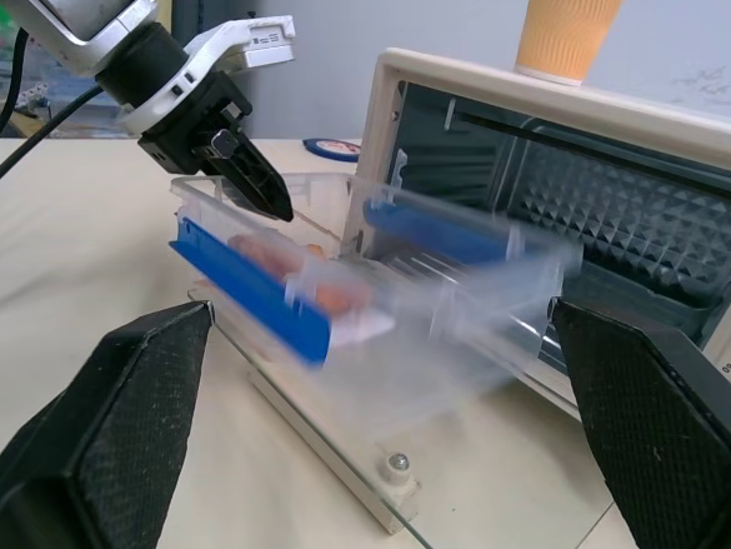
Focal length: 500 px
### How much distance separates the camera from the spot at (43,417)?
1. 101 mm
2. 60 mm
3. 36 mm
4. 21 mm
2. 60 mm

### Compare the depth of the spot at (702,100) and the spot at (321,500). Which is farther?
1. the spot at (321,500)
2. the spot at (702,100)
2. the spot at (702,100)

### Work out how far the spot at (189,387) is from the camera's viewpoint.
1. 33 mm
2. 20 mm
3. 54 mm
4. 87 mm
4. 87 mm

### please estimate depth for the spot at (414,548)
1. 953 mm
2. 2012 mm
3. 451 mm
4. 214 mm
4. 214 mm

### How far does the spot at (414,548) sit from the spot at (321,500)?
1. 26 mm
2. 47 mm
2. 47 mm

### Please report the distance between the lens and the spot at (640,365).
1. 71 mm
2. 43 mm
1. 71 mm

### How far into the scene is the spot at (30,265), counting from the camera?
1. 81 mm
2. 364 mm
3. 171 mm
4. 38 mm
2. 364 mm

